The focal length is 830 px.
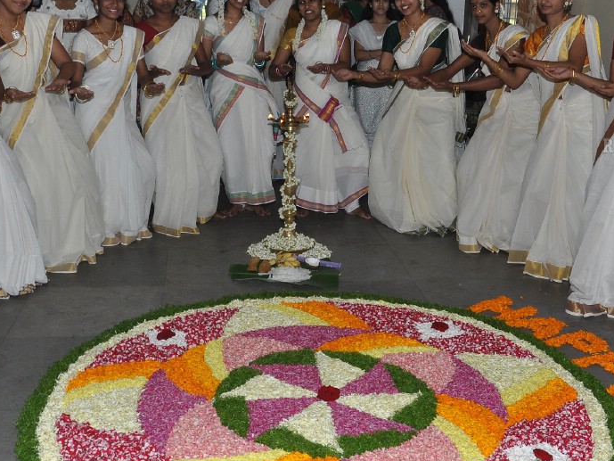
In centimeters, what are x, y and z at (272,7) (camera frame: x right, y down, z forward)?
(-27, -177, 665)

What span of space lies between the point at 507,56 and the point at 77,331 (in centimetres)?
275

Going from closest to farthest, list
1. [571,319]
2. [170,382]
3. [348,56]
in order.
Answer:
[170,382]
[571,319]
[348,56]

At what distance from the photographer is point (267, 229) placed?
603 cm

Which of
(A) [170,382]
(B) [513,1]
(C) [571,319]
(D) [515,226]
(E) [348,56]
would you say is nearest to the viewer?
(A) [170,382]

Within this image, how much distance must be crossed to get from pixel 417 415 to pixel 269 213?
3356mm

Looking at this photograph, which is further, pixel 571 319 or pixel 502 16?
pixel 502 16

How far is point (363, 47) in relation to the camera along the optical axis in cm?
658

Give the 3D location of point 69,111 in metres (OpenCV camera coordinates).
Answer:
(-1.46, -0.73, 5.23)

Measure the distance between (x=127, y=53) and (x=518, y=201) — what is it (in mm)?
2727

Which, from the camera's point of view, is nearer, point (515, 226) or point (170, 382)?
point (170, 382)

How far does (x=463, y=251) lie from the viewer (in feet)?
18.3

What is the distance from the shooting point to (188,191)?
5.87 meters

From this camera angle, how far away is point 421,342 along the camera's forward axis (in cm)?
399

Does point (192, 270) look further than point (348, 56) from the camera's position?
No

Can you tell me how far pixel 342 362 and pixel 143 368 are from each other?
34.9 inches

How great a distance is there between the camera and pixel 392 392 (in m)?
3.47

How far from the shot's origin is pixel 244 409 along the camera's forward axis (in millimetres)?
3306

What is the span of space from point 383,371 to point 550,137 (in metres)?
2.15

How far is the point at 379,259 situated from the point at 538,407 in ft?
7.00

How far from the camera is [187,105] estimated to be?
232 inches

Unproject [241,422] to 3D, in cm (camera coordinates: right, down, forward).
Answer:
(-25, 74, 321)

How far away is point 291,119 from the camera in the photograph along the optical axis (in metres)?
4.82
